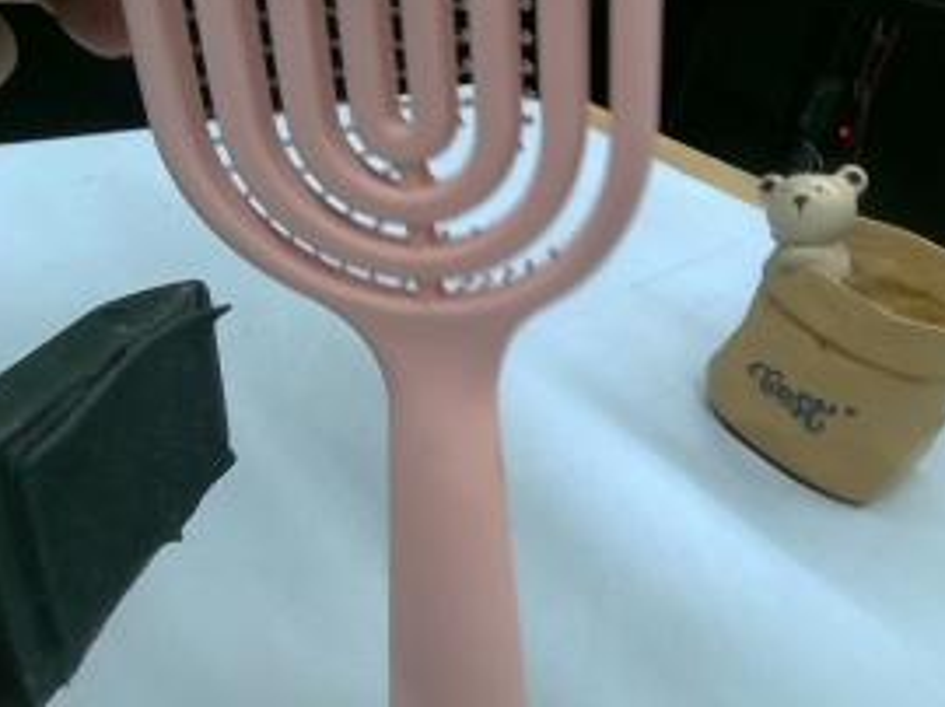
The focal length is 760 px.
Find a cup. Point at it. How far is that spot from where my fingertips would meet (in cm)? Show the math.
Where the fingertips would meet: at (590, 331), depth ~ 11.2 cm
Cup: at (852, 355), depth ~ 24.0 cm
Forward = object depth - fingertip depth = 24.0 - 11.2 = 12.8 cm
Right of the fingertips ~ 9.3 cm
Down from the fingertips ~ 1.5 cm
Total distance = sqrt(forward**2 + right**2 + down**2) = sqrt(12.8**2 + 9.3**2 + 1.5**2) = 15.9 cm
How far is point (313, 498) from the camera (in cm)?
23.3
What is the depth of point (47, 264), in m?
0.32
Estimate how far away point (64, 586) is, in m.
0.06
